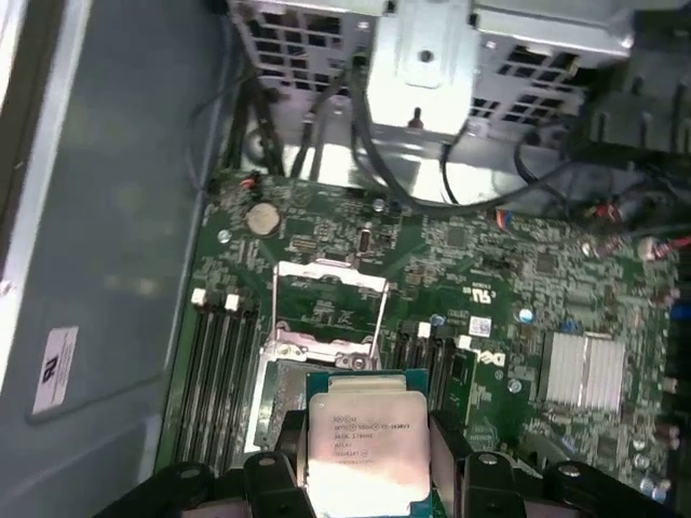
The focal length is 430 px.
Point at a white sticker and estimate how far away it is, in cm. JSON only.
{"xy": [53, 371], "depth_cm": 15.9}
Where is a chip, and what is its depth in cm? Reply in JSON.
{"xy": [365, 437], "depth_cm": 15.1}
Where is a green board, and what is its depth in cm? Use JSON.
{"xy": [518, 282], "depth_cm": 27.0}
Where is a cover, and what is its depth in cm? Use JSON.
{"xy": [326, 350], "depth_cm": 26.1}
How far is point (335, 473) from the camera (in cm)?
15.0
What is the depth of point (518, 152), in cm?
26.5
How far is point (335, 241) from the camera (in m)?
0.273
